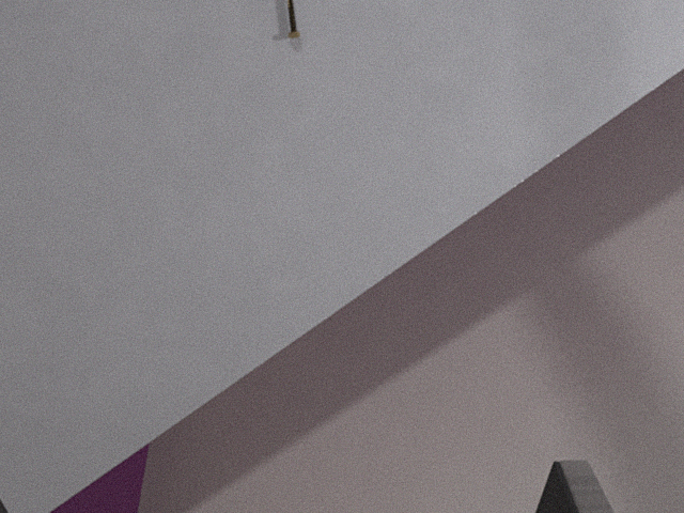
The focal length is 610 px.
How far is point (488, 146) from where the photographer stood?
412 millimetres

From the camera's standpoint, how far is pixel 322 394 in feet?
2.324

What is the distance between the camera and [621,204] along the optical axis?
0.629m

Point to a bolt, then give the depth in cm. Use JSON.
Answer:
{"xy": [292, 20], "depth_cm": 35.1}

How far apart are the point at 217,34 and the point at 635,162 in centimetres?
49.3

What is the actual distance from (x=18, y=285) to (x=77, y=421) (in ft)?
0.420

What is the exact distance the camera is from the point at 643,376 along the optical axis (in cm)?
48.3

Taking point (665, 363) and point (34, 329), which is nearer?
point (34, 329)

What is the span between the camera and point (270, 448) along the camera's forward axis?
69.7 cm

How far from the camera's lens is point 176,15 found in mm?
344

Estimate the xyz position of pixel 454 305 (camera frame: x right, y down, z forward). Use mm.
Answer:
(124, 54, 677)

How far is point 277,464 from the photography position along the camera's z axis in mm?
671

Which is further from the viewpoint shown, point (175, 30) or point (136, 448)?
point (136, 448)

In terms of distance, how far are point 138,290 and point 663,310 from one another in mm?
418

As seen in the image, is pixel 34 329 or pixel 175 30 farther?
pixel 34 329

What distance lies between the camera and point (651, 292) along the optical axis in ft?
1.750

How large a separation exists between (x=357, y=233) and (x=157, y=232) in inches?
5.42

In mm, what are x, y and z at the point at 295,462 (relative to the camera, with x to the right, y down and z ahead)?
(-51, 223, 655)
